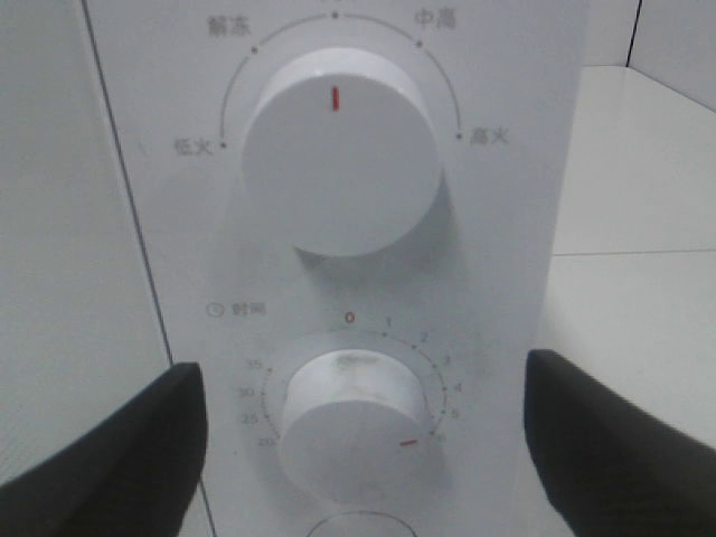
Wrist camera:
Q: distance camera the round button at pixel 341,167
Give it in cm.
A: 10.1 cm
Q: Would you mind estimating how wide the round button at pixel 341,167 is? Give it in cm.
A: 3.5 cm
